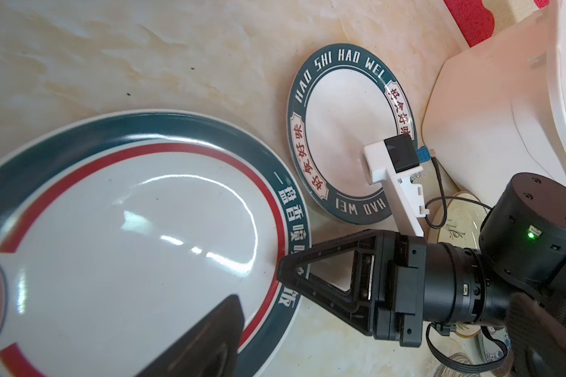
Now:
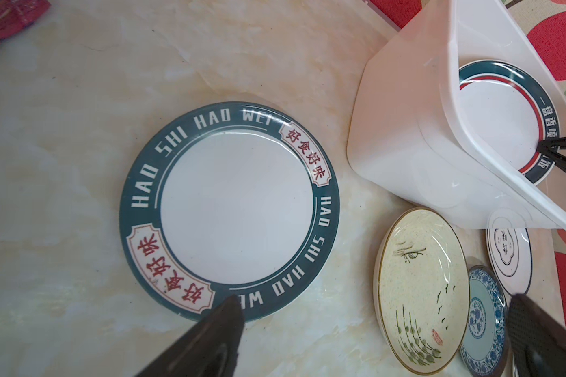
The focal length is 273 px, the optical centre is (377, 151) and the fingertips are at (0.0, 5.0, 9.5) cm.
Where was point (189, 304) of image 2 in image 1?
[315, 188]
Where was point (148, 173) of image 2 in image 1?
[306, 78]
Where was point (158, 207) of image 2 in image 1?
[305, 106]
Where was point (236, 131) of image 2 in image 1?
[359, 73]
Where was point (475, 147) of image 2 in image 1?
out of view
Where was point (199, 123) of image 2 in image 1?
[340, 56]
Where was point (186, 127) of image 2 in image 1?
[333, 54]
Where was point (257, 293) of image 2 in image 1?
[353, 205]
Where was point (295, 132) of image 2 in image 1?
[395, 91]
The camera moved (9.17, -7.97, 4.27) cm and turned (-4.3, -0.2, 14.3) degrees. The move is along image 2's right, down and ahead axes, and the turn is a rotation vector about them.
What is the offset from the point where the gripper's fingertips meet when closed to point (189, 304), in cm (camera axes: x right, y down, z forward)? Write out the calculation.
Same point in image 1: (315, 188)
Lens distortion: small
Corrected for the turn = (315, 188) rotated by (4.3, 0.2, -14.3) degrees = (325, 181)
Parallax in x = 325 - 189 = 136 px
Pixels from centre = 325 - 377 = -52 px
Depth = (focal length × move right - pixels from centre × move ahead) / parallax = (273 × 9.17 - (-52) × 4.27) / 136 = (2503.41 - (-222.04)) / 136 = 2725.45 / 136 = 20.0 cm
Right of the camera ≈ -13.8 cm
Down from the camera ≈ 10.5 cm
Offset = (right, down, depth) - fingertips = (-13.8, 10.5, 20.0) - (0.0, 5.0, 9.5) = (-13.8, 5.5, 10.5) cm
Between the fingers? no
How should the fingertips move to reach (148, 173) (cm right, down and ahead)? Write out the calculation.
Same point in image 1: (306, 78)
Lens distortion: small
Corrected for the turn = (306, 78) rotated by (4.3, 0.2, -14.3) degrees = (287, 76)
Parallax in x = 287 - 148 = 139 px
Pixels from centre = 287 - 377 = -90 px
Depth = (focal length × move right - pixels from centre × move ahead) / parallax = (273 × 9.17 - (-90) × 4.27) / 139 = (2503.41 - (-384.3)) / 139 = 2887.71 / 139 = 20.8 cm
Right of the camera = (x - centre x) × depth / focal length = (148 - 377) × 20.8 / 273 = -17.4 cm
Down from the camera = (y - centre y) × depth / focal length = (173 - 151) × 20.8 / 273 = 1.7 cm
Offset = (right, down, depth) - fingertips = (-17.4, 1.7, 20.8) - (0.0, 5.0, 9.5) = (-17.4, -3.3, 11.3) cm
Between the fingers? no
